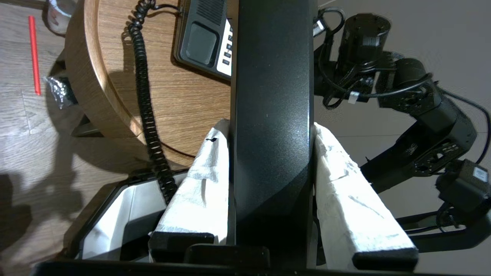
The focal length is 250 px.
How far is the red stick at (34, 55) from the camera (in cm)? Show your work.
Physical size ≈ 24.2 cm
Edge pixels: (31, 16), (37, 94)
Size in pixels = √((37 − 31)² + (94 − 16)²) = 78 px
Depth = focal length × physical size ÷ size in pixels = 250 × 24.2 ÷ 78 = 77.6 cm
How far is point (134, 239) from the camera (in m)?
0.656
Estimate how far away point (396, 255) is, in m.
0.066
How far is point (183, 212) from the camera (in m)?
0.082
